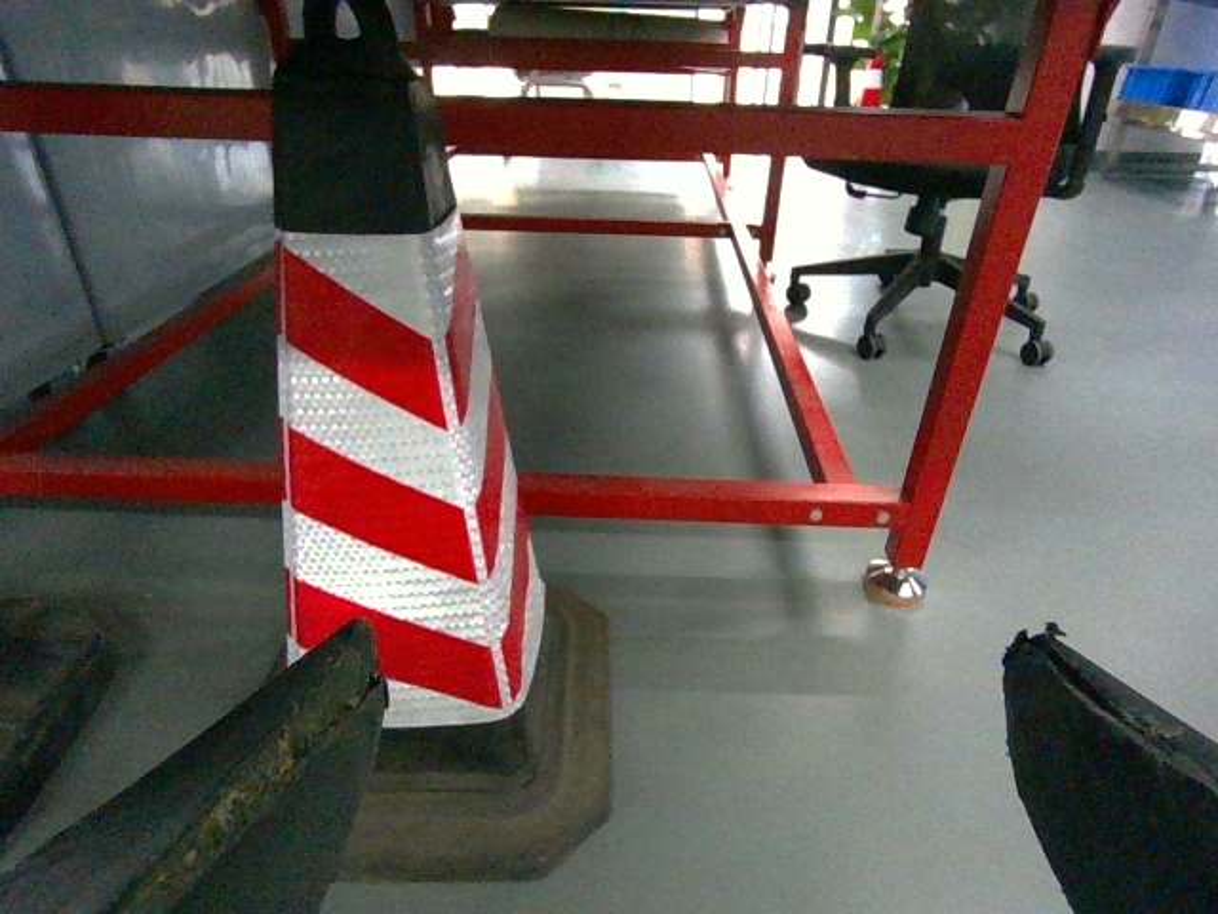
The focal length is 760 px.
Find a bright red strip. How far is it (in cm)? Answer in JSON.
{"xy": [332, 324], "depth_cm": 50.7}
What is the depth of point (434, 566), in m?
0.59
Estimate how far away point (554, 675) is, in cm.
78.7
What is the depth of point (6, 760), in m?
0.66
